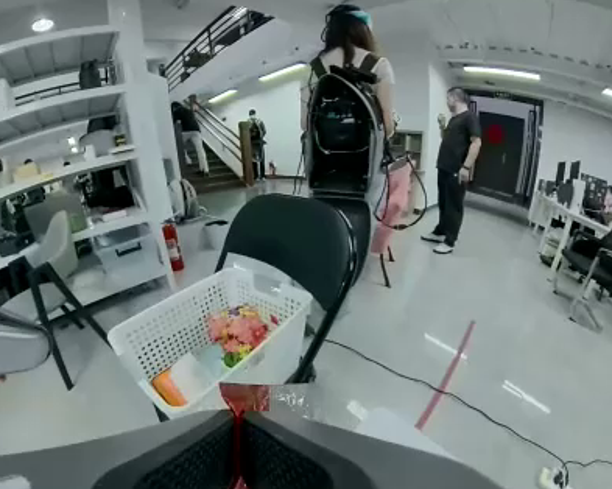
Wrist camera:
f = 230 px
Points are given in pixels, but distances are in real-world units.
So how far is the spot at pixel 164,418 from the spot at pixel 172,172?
3.967 m or so.
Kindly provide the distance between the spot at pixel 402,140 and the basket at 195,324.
It's about 4.120 m.
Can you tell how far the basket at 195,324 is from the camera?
I'd estimate 0.502 m.
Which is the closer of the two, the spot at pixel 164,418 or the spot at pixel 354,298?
Closer: the spot at pixel 164,418
